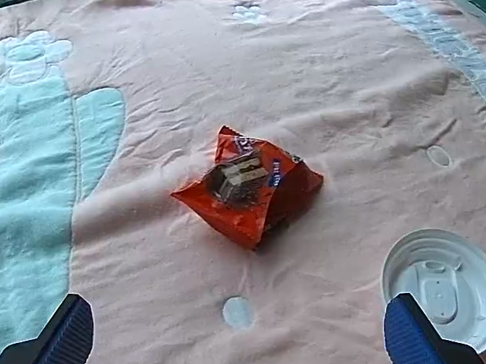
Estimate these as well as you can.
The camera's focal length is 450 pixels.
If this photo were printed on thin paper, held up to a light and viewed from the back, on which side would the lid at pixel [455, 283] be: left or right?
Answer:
left
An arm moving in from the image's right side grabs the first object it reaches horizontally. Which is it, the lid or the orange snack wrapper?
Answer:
the lid
